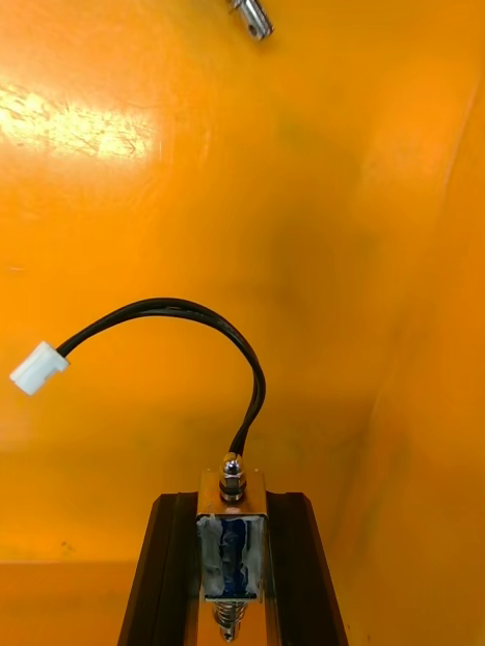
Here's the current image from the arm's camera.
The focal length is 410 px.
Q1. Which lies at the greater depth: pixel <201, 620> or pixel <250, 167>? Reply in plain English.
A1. Farther: pixel <201, 620>

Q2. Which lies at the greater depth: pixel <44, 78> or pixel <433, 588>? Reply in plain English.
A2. Farther: pixel <433, 588>

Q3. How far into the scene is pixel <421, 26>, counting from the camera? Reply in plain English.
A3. Around 11.2 cm.

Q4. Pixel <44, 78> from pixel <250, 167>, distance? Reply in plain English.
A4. Best guess: 5.9 cm.

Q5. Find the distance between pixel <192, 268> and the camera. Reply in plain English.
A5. Approximately 12.5 cm.

